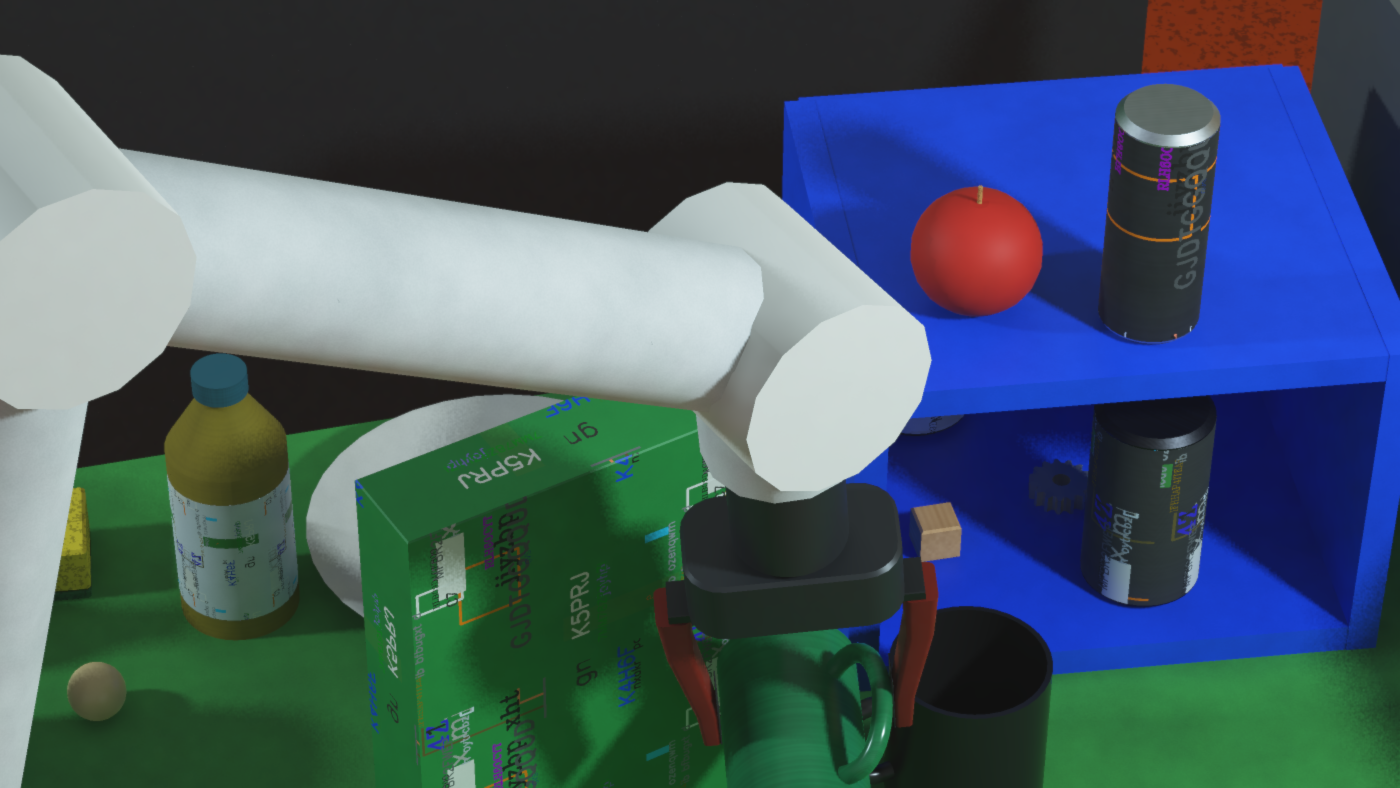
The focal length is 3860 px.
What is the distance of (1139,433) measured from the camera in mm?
2066

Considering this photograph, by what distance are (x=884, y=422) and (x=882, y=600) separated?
0.448 feet

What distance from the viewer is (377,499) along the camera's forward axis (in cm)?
183.1

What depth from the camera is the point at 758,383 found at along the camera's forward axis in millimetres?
1622

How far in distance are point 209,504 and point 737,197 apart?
505 mm

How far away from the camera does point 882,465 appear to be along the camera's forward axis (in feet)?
6.59

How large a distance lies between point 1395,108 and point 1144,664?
355mm

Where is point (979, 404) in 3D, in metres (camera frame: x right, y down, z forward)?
(0.144, 0.005, 1.992)

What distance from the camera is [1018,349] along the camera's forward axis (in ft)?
6.59

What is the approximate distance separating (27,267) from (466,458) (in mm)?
483

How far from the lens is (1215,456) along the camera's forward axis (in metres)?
2.24

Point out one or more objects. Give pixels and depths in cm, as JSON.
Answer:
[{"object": "ball", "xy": [96, 691], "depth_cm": 207.1}, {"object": "bottle", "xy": [231, 507], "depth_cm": 208.0}]

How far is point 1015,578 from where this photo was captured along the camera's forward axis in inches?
84.97

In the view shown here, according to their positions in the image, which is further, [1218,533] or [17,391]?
[1218,533]

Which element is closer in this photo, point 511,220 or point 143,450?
point 511,220

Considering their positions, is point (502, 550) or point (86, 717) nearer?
point (502, 550)

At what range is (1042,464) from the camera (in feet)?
7.28

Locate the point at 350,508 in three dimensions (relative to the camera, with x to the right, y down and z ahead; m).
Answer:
(-0.200, 0.065, 2.206)
